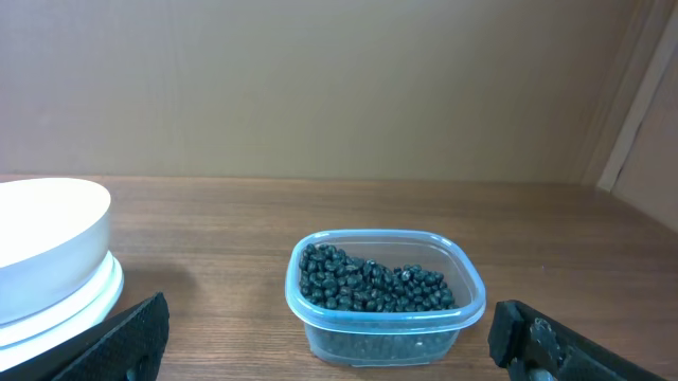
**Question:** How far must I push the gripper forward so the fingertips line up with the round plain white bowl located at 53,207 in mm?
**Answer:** 242

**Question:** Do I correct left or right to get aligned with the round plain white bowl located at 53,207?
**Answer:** left

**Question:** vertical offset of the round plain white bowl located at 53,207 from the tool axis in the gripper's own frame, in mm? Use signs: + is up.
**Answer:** -94

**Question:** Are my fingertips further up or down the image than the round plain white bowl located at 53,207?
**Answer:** down

